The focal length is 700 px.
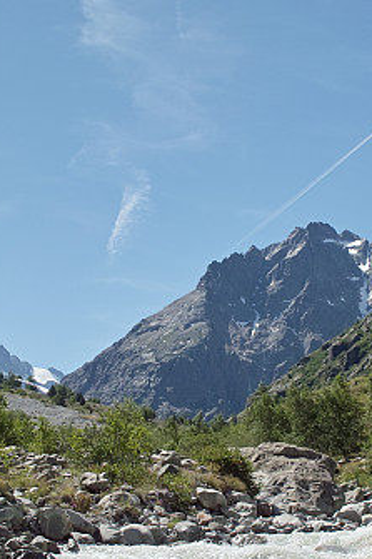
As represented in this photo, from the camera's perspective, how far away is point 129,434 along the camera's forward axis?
131 ft

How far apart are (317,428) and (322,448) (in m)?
2.21

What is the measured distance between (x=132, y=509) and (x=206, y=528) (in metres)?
3.28

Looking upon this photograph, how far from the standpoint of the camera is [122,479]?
117ft

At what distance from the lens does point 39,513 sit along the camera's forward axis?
24.5 meters

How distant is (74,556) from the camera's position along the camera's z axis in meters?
20.9

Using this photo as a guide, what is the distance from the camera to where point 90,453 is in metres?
40.7

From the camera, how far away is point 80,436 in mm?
44047

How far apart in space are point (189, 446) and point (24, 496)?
1081 inches

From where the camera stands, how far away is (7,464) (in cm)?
4274

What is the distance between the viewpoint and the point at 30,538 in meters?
22.3

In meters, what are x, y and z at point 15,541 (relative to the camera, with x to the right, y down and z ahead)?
(-5.10, 8.03, 21.19)

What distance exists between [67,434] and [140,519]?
29.9 metres

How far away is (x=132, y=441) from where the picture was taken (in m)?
39.4

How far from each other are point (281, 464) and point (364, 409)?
34483 mm

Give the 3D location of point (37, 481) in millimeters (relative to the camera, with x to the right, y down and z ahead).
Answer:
(-7239, 10129, 34660)

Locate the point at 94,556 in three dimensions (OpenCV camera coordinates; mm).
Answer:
(-2811, 8670, 21391)

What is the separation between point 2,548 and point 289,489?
76.2 feet
